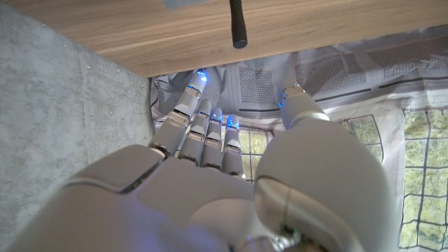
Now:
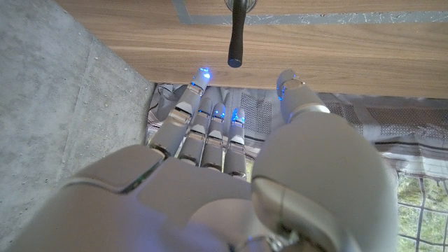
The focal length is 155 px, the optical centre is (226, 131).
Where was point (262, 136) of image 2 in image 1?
[267, 106]
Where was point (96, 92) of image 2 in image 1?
[99, 102]
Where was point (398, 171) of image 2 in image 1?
[404, 110]
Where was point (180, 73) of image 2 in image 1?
[173, 62]
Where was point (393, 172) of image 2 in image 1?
[399, 112]
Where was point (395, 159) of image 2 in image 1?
[400, 99]
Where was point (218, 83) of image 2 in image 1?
[213, 63]
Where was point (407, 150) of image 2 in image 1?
[412, 86]
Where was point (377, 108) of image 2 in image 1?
[378, 51]
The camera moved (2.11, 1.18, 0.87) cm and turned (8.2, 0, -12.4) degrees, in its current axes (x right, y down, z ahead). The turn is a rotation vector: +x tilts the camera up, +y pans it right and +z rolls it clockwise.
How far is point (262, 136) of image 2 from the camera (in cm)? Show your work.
Same point in image 1: (267, 106)
Lens distortion: small
Without the rotation = (267, 106) rotated by (-8.2, 0, 12.4) degrees = (269, 137)
Shift in x = 269 - 262 = 7 px, too small to triangulate
Depth by eye ≈ 49.0 cm
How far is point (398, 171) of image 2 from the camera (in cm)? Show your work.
Same point in image 1: (404, 110)
Lens distortion: small
Without the rotation = (404, 110) rotated by (-8.2, 0, 12.4) degrees = (404, 171)
Shift in x = 404 - 398 = 6 px, too small to triangulate
Depth by eye ≈ 37.4 cm
